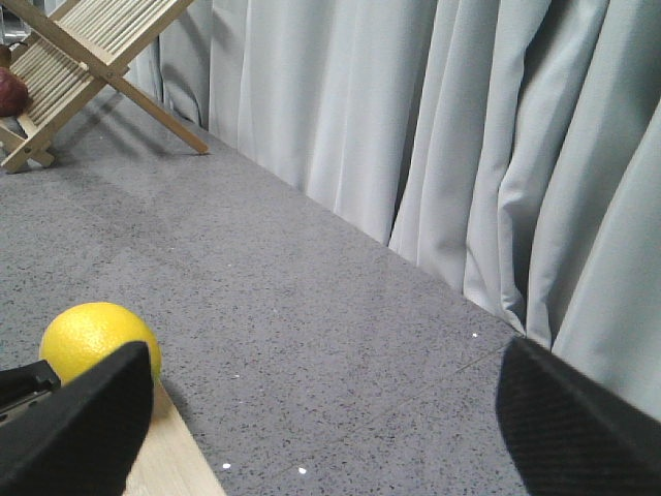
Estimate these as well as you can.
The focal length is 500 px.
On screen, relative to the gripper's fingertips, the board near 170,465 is lower.
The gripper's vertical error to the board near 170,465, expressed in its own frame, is 169 mm down.
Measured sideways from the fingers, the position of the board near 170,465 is 98 mm to the left.
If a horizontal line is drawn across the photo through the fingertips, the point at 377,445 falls below it.
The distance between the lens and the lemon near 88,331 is 321 mm.
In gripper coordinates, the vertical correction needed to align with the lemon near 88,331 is 97 mm down.
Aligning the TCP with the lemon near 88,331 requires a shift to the left.
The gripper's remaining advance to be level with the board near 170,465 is 146 mm.
